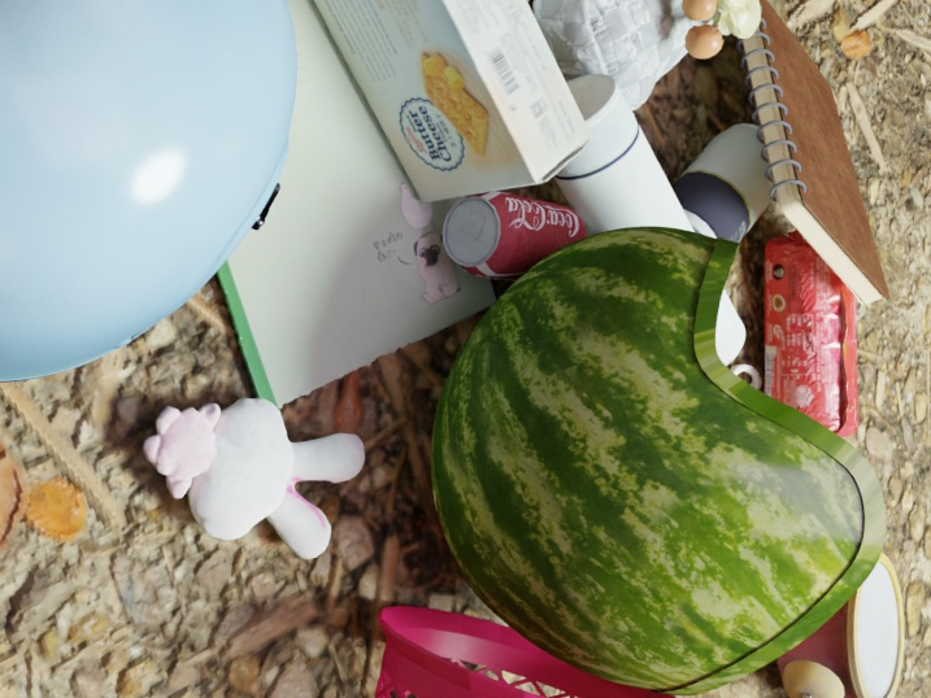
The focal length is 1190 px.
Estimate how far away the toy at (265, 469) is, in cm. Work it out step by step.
Edge pixels: (144, 451), (329, 523)
Real size across the view ~ 10.7 cm
Apparent size = sqrt((329 - 144)**2 + (523 - 451)**2) = 199 px
Depth = focal length * real size / apparent size = 1190 * 10.7 / 199 = 64.0 cm
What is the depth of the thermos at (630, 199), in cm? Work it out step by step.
Edge pixels: (570, 79), (731, 362)
Real size across the view ~ 22.2 cm
Apparent size = sqrt((731 - 570)**2 + (362 - 79)**2) = 326 px
Depth = focal length * real size / apparent size = 1190 * 22.2 / 326 = 81.0 cm
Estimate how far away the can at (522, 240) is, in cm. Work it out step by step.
Edge pixels: (440, 234), (587, 234)
Real size across the view ~ 9.3 cm
Apparent size = 587 - 440 = 147 px
Depth = focal length * real size / apparent size = 1190 * 9.3 / 147 = 75.3 cm
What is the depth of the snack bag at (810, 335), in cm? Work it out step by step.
Edge pixels: (771, 239), (852, 436)
Real size across the view ~ 16.9 cm
Apparent size = sqrt((852 - 771)**2 + (436 - 239)**2) = 213 px
Depth = focal length * real size / apparent size = 1190 * 16.9 / 213 = 94.4 cm
